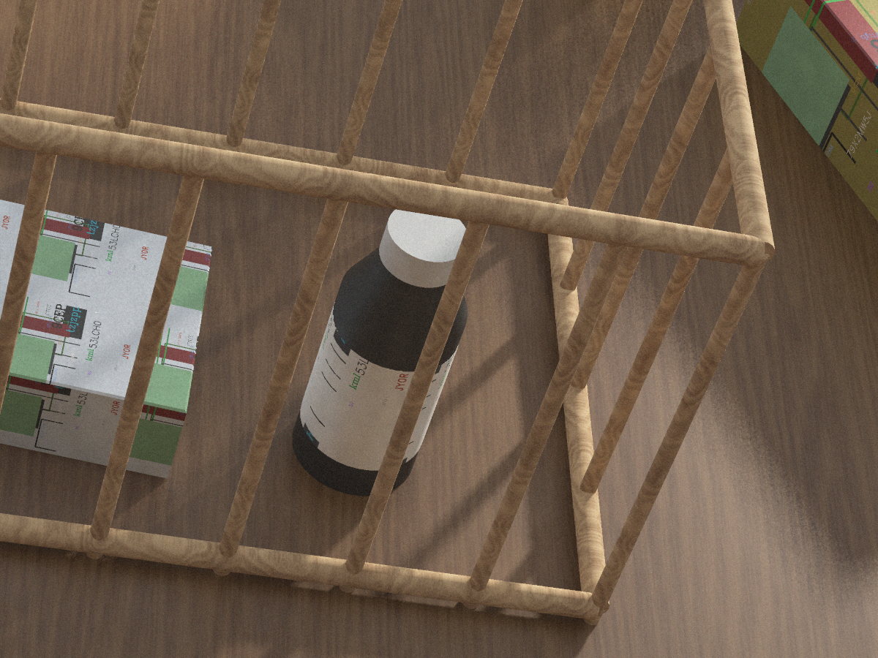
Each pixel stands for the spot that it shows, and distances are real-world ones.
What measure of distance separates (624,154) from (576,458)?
12.1cm

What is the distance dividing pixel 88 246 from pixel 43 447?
82mm

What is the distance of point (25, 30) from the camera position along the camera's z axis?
45.71 inches

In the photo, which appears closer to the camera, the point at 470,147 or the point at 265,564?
the point at 265,564

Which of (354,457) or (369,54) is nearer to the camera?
(354,457)

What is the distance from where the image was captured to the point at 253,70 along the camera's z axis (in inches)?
46.47

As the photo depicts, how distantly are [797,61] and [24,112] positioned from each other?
36.0 centimetres

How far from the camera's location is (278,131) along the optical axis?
124.0 centimetres

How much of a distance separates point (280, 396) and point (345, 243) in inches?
8.46

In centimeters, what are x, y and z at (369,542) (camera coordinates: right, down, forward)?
(-2.5, 7.7, 105.2)

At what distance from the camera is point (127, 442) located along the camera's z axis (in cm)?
100.9

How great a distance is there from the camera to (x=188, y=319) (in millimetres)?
1094

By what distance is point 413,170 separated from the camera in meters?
1.226

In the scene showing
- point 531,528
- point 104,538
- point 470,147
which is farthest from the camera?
point 470,147

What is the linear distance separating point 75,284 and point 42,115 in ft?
0.414

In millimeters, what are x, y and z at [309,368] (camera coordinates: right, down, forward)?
(-51, 16, 1146)

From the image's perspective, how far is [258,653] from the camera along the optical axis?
104.1cm

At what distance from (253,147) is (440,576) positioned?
230mm

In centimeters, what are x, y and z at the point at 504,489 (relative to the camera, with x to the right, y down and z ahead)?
(2.5, 6.2, 112.7)

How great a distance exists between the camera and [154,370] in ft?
3.515

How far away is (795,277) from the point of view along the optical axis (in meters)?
1.259

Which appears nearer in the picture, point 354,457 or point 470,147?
point 354,457

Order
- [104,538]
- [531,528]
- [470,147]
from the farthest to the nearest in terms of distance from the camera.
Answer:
[470,147]
[531,528]
[104,538]
